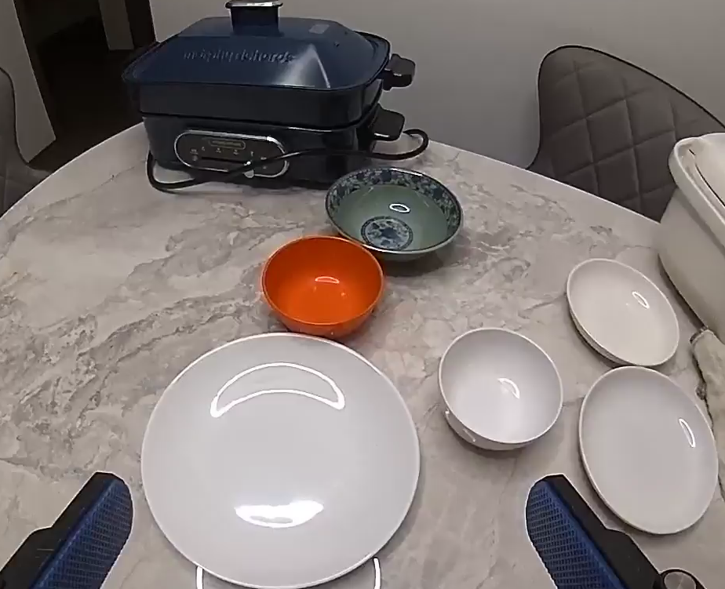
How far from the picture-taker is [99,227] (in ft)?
1.787

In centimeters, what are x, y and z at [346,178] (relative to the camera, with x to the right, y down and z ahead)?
(-1.7, -13.2, 54.4)

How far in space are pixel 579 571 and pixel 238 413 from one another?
0.352 m

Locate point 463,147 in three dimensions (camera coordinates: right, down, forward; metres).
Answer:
(0.233, -0.341, 1.070)

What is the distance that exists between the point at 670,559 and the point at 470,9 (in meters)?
0.966

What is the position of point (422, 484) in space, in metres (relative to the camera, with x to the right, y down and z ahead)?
(0.050, 0.152, 0.369)

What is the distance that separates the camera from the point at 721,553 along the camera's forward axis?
0.323m

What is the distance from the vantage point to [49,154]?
6.266ft

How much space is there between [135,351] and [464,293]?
339 millimetres

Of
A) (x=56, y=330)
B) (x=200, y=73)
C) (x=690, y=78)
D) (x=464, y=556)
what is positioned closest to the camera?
(x=464, y=556)

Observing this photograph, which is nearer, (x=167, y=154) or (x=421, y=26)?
(x=167, y=154)

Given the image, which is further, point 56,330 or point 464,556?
point 56,330

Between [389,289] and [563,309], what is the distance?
0.641ft

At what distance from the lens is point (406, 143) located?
696 mm

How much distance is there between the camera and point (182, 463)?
0.354 meters

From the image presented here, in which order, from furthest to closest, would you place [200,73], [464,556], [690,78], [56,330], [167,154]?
[690,78] → [167,154] → [200,73] → [56,330] → [464,556]

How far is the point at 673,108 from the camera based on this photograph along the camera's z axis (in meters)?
0.728

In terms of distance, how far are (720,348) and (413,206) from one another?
1.300 ft

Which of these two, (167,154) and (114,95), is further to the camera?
(114,95)

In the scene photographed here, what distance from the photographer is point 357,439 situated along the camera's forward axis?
390 mm

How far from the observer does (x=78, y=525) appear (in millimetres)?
74

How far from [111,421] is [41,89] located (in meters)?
2.158

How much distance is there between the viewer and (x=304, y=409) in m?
0.405
